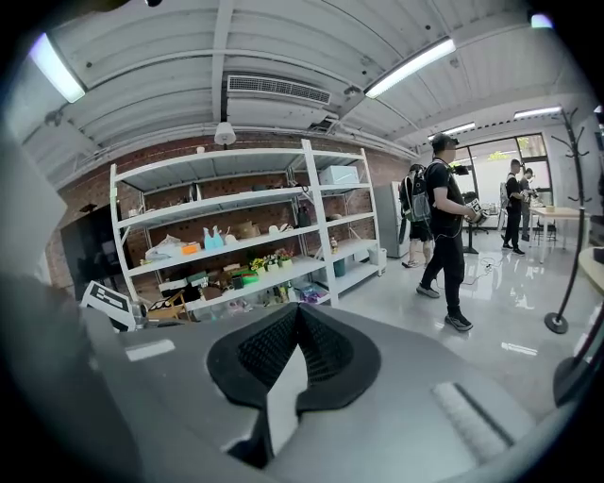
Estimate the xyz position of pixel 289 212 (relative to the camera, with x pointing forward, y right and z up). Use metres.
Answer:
(2.019, -0.193, 0.394)

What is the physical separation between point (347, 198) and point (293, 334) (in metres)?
2.534

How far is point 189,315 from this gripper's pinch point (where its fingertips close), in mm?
1377

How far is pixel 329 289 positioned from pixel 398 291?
917mm

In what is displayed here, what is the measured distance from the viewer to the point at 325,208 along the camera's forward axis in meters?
2.283

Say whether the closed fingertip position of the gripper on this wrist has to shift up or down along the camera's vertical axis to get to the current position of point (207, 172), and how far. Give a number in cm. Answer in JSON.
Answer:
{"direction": "up", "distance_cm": 80.3}

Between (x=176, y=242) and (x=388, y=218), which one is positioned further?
(x=388, y=218)

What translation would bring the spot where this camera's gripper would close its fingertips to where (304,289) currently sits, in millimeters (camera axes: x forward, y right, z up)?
(1532, 26, -527)

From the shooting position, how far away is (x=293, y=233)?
1.358 meters

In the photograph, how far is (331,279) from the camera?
159.1cm

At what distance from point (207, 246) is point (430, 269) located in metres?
2.249

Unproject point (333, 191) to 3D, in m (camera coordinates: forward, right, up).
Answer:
(1.949, 0.439, 0.701)

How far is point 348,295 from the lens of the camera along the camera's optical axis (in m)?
1.779

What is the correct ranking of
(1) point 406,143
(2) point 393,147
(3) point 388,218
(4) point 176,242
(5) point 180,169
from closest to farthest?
(5) point 180,169 < (4) point 176,242 < (3) point 388,218 < (2) point 393,147 < (1) point 406,143

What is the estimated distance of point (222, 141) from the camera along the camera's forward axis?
3.714 ft

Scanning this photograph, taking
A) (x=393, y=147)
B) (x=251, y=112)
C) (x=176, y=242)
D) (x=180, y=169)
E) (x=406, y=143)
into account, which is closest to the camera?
(x=180, y=169)

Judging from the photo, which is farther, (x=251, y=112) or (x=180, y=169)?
(x=251, y=112)

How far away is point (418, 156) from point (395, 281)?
4.427 metres

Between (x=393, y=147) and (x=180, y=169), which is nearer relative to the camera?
(x=180, y=169)

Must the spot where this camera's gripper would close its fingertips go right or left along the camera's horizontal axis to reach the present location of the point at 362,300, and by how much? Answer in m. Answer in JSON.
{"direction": "right", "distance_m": 0.745}

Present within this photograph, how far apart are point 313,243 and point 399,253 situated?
69.56 inches

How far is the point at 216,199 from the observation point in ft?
3.373

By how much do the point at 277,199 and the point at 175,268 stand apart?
154.1 cm

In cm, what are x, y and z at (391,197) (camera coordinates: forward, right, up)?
(235.9, 164.4, 79.3)

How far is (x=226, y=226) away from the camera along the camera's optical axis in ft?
5.436

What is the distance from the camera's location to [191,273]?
1464 mm

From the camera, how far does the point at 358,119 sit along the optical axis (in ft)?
7.227
